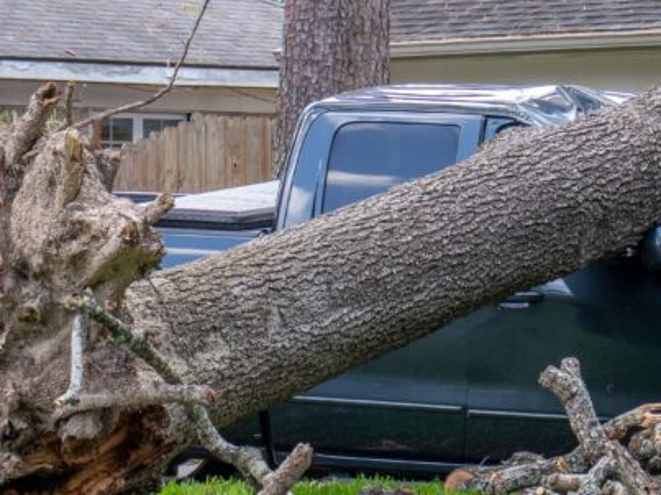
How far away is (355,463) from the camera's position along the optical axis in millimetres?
18363

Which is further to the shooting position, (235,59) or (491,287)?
(235,59)

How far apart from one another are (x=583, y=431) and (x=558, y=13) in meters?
18.2

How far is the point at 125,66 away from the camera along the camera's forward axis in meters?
33.7

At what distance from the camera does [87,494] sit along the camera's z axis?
48.2ft

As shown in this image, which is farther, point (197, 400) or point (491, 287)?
point (491, 287)

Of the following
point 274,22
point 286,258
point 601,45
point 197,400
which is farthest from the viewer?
point 274,22

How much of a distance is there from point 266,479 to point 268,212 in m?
5.44

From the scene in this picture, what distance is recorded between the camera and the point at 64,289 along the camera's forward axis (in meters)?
14.2

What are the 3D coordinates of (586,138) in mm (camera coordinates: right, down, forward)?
(1221, -520, 17551)

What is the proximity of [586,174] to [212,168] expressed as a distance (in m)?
16.1

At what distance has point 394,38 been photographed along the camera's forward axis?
33619mm

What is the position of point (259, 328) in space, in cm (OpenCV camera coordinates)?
(-30, 35, 1576)

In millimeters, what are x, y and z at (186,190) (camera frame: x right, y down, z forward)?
(-1287, -506, 32956)

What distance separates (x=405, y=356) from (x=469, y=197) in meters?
1.31

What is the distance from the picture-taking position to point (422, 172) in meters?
18.4

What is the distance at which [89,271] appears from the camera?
14.0m

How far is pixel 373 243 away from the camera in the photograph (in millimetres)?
16482

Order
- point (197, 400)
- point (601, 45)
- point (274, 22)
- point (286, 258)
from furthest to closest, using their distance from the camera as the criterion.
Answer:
1. point (274, 22)
2. point (601, 45)
3. point (286, 258)
4. point (197, 400)

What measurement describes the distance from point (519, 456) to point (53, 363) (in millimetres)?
3168

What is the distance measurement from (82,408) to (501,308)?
4.25 meters

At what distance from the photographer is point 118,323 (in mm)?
13754

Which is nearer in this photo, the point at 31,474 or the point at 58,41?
the point at 31,474
